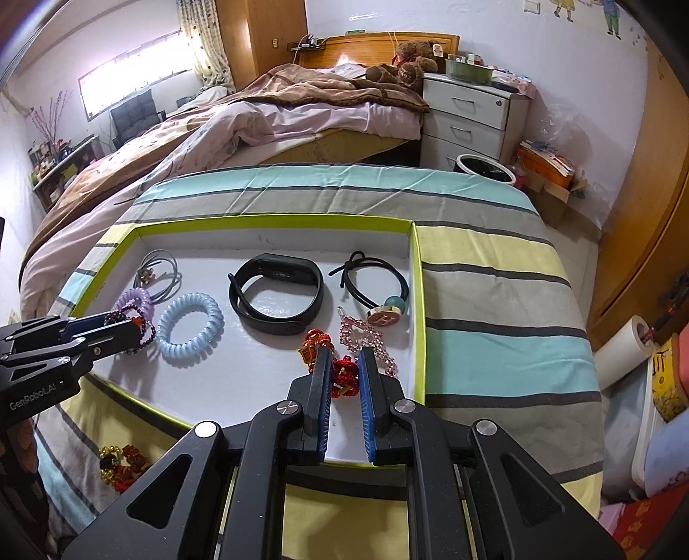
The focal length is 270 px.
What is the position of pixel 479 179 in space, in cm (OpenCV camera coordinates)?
(16.1, -12.9, 26.3)

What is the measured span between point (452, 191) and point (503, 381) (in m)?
0.20

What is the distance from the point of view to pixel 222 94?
5.962 feet

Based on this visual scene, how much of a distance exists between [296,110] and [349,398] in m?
0.94

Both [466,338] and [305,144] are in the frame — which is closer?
[466,338]

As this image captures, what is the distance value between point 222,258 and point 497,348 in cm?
21.9

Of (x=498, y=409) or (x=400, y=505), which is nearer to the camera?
(x=400, y=505)

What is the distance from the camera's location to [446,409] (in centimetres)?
12.3

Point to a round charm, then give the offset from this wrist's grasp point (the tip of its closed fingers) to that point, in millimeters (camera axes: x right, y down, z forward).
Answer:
(385, 316), offset (23, -21, 19)

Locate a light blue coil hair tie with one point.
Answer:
[189,329]

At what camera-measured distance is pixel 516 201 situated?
0.24 metres

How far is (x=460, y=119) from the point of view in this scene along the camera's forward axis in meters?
0.85

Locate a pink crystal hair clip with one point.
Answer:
(366, 340)

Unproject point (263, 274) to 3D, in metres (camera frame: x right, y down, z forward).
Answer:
(-0.056, -0.011, 0.184)

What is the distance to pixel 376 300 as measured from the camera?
0.566 feet

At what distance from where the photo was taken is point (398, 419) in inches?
2.83

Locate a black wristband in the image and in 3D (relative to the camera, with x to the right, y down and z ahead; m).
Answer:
[275, 297], at (-0.046, 0.006, 0.179)

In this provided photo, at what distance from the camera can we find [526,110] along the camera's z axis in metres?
0.82

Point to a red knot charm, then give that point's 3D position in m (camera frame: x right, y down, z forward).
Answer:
(344, 377), at (0.001, 0.041, 0.119)

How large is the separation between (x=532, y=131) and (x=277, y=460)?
151.4 cm

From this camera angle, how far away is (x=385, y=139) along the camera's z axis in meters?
0.96

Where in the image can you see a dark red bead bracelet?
[141,321]

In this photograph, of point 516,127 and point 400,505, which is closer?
point 400,505
